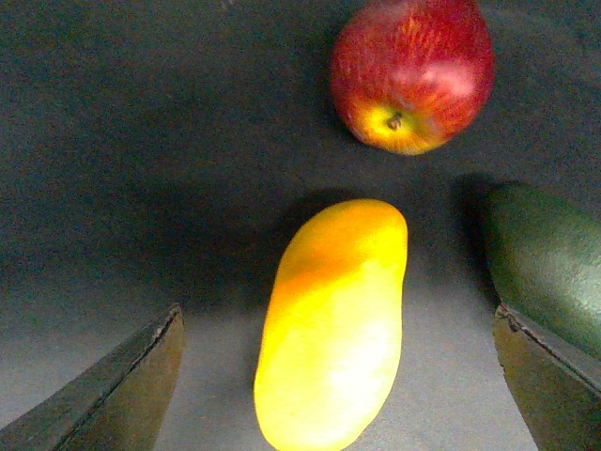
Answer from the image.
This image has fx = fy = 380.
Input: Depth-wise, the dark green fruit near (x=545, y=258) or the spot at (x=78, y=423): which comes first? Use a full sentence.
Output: Between the dark green fruit near (x=545, y=258) and the spot at (x=78, y=423), the one more in the foreground is the spot at (x=78, y=423).
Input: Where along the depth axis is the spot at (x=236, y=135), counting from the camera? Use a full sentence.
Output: From the viewpoint of this photo, the spot at (x=236, y=135) is 19.8 cm away.
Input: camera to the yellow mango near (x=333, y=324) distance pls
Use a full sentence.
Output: The distance from the camera to the yellow mango near (x=333, y=324) is 13.8 cm.
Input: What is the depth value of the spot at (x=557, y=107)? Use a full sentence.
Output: Measured from the camera, the spot at (x=557, y=107) is 21.9 cm away.
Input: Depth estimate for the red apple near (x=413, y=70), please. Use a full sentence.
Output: In this image, the depth of the red apple near (x=413, y=70) is roughly 14.4 cm.
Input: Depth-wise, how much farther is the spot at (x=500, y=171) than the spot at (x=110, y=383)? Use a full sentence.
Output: The spot at (x=500, y=171) is more remote from the camera than the spot at (x=110, y=383) by 14.2 cm.
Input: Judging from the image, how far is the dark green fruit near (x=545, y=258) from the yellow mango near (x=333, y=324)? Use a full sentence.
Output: The direct distance between the dark green fruit near (x=545, y=258) and the yellow mango near (x=333, y=324) works out to 9.6 cm.
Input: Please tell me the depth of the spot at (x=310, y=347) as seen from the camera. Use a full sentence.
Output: The distance between the lens and the spot at (x=310, y=347) is 13.7 cm.
